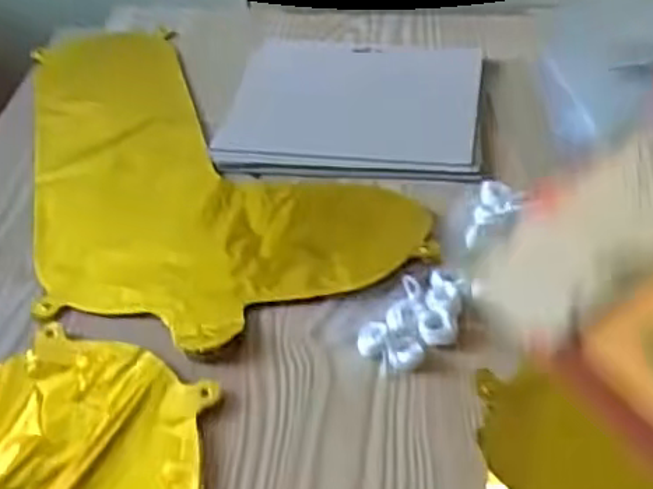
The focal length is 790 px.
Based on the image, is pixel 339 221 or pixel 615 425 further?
pixel 339 221

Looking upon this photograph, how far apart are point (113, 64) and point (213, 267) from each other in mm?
308

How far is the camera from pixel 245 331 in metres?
0.461

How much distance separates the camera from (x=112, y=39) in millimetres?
759

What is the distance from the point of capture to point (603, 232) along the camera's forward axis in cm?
26.5

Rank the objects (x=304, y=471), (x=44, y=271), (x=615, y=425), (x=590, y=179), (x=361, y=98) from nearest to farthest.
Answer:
(x=615, y=425)
(x=590, y=179)
(x=304, y=471)
(x=44, y=271)
(x=361, y=98)

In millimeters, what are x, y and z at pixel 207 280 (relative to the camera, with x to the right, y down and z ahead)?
(-75, 22, 496)

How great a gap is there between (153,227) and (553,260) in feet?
1.113

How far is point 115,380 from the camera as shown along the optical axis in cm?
43.6

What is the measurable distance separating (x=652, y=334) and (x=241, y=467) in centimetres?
22.4

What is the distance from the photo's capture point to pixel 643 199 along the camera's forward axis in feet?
0.881

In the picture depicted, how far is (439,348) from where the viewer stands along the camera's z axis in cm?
43.2

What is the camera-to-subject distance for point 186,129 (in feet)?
2.094

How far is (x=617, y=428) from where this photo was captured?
0.776 feet

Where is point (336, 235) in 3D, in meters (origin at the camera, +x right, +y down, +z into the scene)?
(0.007, -0.006, 0.518)

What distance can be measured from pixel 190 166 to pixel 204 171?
12 millimetres

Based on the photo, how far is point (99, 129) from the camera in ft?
2.135

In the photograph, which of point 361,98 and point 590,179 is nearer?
point 590,179

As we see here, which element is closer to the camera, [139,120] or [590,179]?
[590,179]

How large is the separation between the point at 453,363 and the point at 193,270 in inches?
7.13

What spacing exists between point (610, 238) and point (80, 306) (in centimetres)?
33.7

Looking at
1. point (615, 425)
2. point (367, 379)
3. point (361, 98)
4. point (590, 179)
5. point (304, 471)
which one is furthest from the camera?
point (361, 98)

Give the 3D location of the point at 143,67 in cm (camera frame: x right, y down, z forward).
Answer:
(-16.6, -16.1, 71.9)
